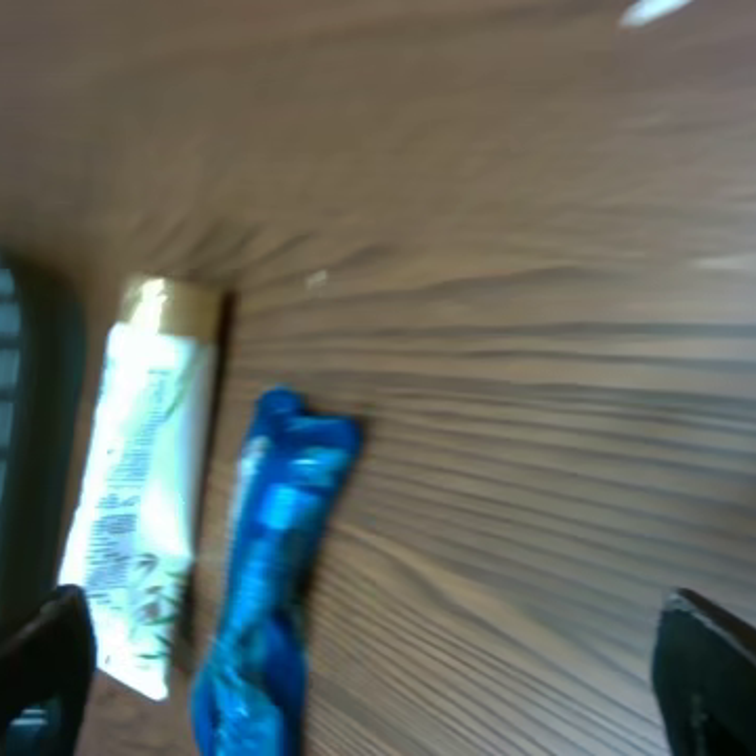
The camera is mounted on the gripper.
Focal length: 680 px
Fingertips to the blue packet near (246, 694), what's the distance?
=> Approx. 223mm
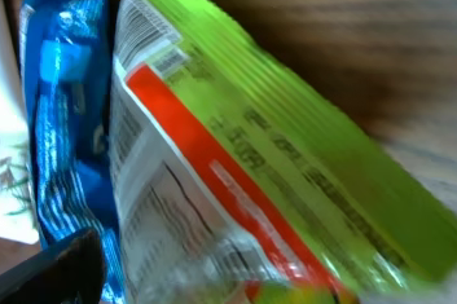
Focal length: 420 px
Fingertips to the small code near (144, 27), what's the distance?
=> Approx. 86mm
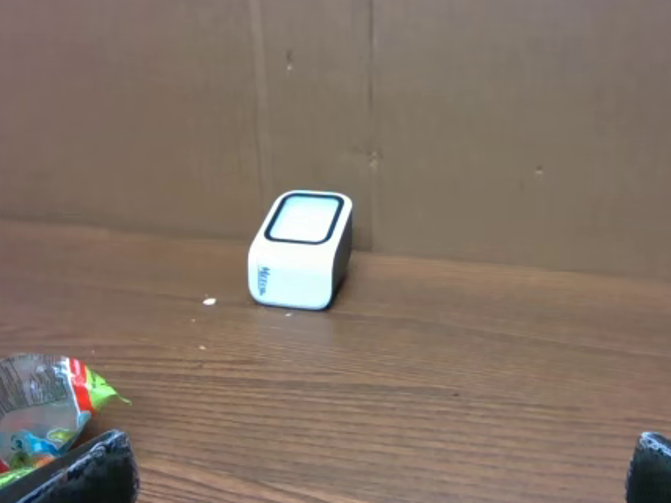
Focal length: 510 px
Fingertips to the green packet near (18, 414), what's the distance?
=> Approx. 310mm
